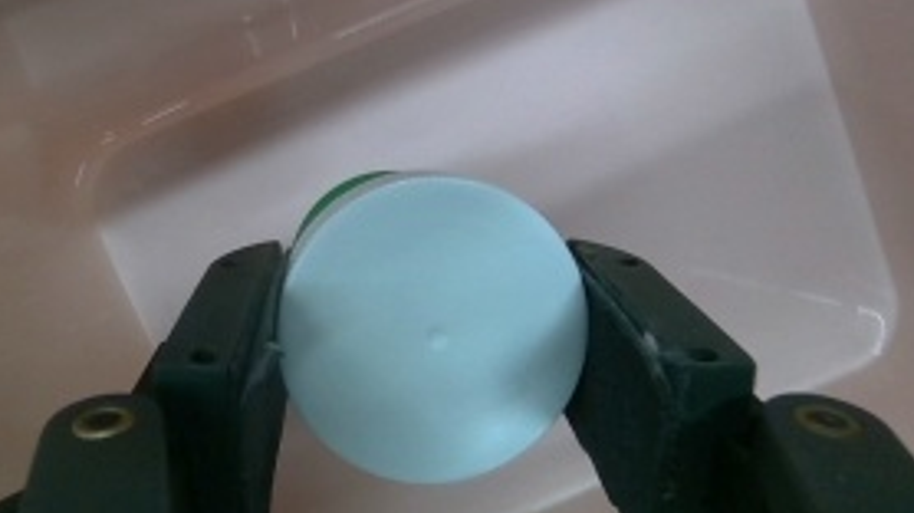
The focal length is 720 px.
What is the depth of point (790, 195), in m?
0.20
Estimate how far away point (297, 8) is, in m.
0.18
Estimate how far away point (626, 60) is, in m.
0.20
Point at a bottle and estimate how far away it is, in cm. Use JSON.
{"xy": [425, 330], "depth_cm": 9.1}
